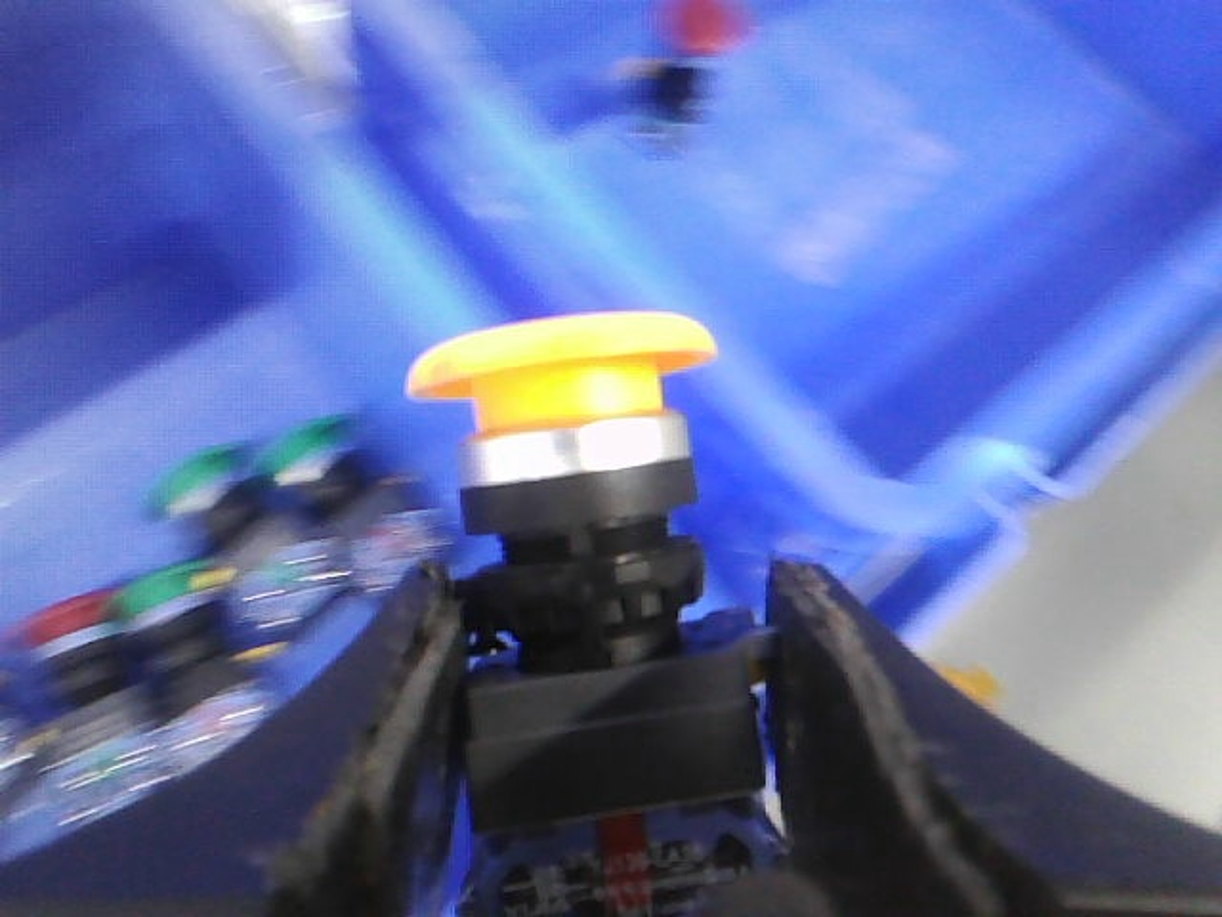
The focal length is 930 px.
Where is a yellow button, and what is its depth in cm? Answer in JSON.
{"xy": [541, 373], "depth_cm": 10.0}
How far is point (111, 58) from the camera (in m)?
0.329
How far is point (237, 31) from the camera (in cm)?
28.5
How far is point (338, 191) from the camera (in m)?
0.266
